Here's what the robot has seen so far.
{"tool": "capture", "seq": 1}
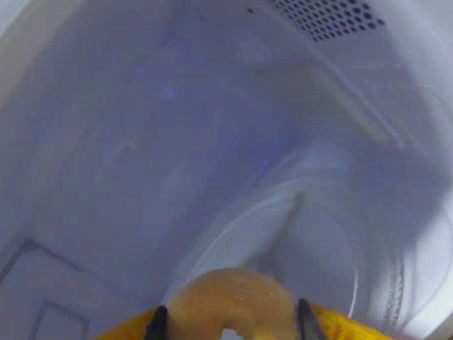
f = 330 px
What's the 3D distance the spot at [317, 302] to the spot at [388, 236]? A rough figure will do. 6 centimeters
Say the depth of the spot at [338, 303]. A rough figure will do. 16 centimeters
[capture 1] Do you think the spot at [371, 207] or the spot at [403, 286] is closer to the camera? the spot at [403, 286]
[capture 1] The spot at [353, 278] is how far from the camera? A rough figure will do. 16 centimeters
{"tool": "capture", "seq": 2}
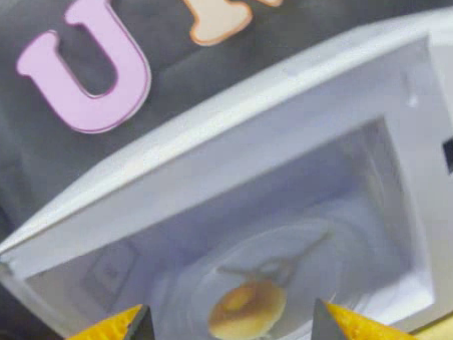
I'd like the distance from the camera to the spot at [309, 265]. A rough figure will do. 34 centimeters
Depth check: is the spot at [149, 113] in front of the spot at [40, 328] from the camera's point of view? no
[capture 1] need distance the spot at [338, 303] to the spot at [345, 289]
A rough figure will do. 1 centimeter
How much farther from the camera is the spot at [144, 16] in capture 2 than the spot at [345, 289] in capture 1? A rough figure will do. 38 centimeters
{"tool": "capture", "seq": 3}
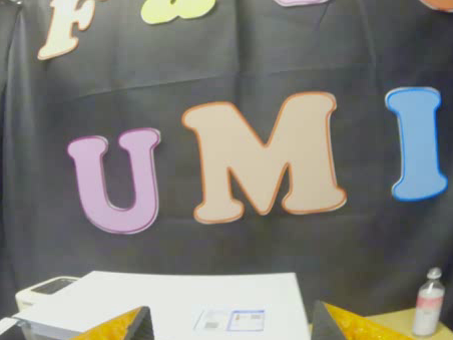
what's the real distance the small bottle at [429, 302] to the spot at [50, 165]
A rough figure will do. 108 centimeters
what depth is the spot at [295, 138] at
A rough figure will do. 75 centimeters
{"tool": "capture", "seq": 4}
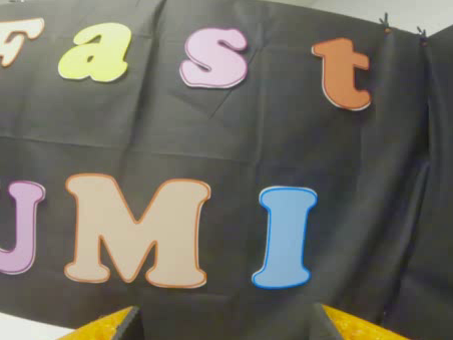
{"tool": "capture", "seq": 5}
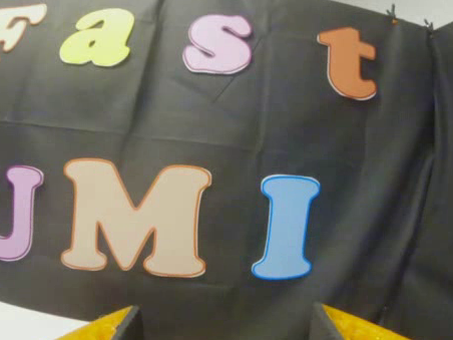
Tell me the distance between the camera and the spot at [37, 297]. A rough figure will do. 70 centimeters
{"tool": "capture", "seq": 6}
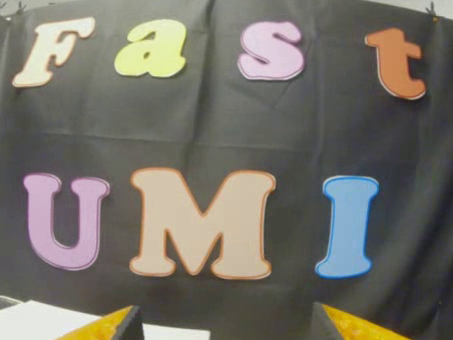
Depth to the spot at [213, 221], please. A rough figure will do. 81 centimeters
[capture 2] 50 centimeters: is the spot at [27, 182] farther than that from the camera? yes
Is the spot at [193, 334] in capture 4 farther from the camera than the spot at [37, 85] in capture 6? no
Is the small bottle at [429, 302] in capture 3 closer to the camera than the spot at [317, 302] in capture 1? no
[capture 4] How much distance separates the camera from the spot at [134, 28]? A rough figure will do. 87 centimeters
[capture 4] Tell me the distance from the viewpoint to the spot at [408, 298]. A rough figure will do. 79 centimeters
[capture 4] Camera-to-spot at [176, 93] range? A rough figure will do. 85 centimeters
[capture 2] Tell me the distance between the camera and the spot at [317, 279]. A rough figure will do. 31 centimeters
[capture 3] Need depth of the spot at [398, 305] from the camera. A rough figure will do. 72 centimeters
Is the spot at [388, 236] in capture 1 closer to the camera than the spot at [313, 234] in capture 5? yes
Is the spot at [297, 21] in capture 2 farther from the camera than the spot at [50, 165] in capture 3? no
